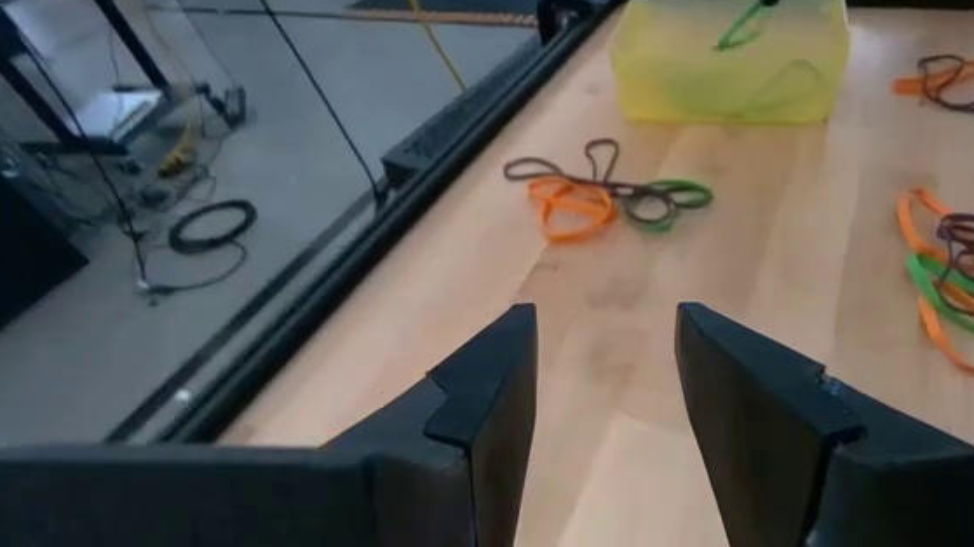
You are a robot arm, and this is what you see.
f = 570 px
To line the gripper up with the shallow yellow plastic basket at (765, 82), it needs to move 0.154 metres to the right.
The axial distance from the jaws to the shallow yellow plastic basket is 0.362 metres.
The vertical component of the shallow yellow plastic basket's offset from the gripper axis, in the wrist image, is 0.020 metres up.
